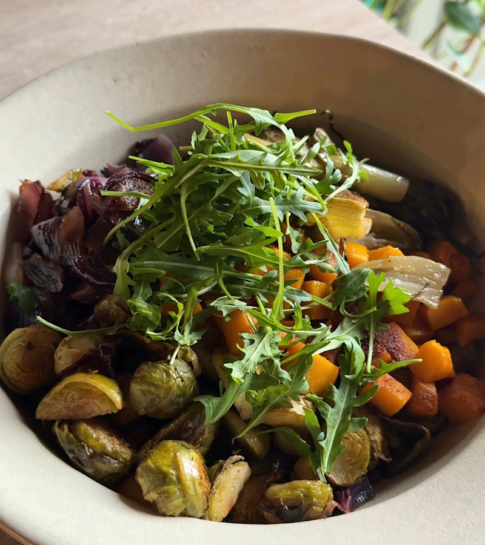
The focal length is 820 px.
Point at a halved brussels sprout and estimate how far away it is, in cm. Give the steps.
Pixel: (80, 398)
Edges: (37, 407), (120, 390)
Size in the image = √((120 − 37)² + (407 − 390)²) = 85 px
True size ≈ 3.6 cm
Distance from the camera = focal length × true size / size in the image = 820 × 3.6 / 85 = 34.7 cm
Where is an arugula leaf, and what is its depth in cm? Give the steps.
Pixel: (339, 413)
Edges: (321, 477), (351, 353)
Size in the image = √((351 − 321)² + (477 − 353)²) = 128 px
True size ≈ 5.5 cm
Distance from the camera = focal length × true size / size in the image = 820 × 5.5 / 128 = 35.2 cm
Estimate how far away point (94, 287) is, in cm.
39.1
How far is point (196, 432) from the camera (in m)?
0.352
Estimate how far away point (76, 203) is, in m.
0.404
